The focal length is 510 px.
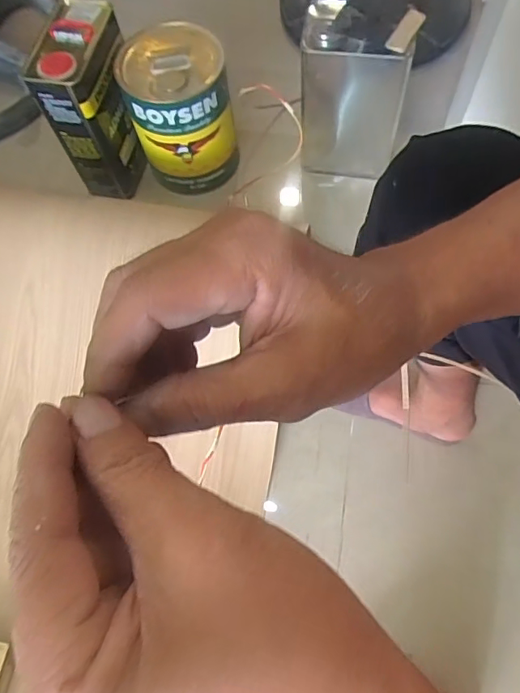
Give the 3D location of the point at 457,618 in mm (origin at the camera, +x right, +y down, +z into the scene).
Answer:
(257, 354, 659)

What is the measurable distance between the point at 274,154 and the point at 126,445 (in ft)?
3.15

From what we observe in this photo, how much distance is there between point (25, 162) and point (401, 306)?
3.429ft

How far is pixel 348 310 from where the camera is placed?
180 millimetres

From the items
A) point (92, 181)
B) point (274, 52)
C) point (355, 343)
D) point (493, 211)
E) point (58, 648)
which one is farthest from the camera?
point (274, 52)

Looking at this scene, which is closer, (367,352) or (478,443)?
(367,352)

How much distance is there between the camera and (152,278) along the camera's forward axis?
0.526 feet

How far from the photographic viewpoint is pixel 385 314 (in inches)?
7.44

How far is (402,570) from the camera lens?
0.68 meters

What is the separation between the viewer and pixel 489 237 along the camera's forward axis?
0.740 ft

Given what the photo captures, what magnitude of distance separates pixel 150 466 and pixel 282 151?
96.9cm

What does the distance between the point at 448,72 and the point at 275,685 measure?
1.18 metres

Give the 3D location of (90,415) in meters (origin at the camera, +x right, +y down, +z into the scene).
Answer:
(-0.053, 0.022, 0.162)

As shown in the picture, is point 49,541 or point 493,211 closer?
point 49,541

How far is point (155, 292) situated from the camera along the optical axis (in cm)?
15.9

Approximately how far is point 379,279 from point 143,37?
781mm

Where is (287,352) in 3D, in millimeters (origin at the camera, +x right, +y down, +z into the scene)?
(10, 2, 178)

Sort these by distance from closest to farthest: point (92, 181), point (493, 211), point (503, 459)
point (493, 211) < point (503, 459) < point (92, 181)

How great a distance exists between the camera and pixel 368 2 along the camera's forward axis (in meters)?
0.71

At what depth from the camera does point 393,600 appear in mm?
664

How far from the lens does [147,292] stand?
15.9 cm

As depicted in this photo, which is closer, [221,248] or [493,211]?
[221,248]

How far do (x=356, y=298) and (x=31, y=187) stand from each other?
1063 mm
